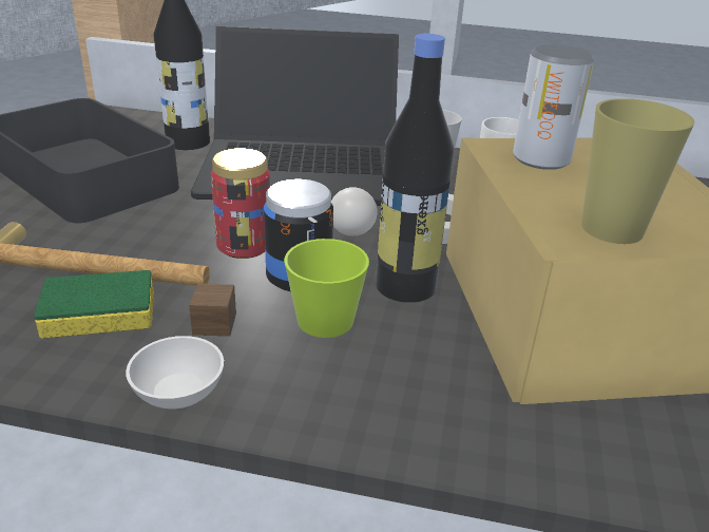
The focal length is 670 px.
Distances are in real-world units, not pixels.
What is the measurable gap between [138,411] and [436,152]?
393 millimetres

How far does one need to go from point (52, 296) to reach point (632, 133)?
23.76 inches

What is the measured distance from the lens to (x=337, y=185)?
1043 millimetres

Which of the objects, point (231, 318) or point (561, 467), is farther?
point (231, 318)

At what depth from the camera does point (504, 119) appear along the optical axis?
1045 millimetres

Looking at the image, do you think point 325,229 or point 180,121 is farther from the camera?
point 180,121

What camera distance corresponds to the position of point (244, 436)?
615mm

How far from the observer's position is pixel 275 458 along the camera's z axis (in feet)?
1.958

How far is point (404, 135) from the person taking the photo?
2.322 feet

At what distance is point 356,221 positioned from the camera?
895 mm

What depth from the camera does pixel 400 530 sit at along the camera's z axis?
1.260 meters

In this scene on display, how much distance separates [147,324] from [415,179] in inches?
13.04

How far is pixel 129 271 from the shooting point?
78.0cm

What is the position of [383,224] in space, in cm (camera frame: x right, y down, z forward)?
(3.3, -4.8, 77.3)

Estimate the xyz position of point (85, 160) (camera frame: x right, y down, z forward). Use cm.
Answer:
(-43.7, -17.1, 110.1)

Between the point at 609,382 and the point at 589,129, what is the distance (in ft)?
2.112

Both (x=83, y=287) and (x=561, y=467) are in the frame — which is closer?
(x=561, y=467)
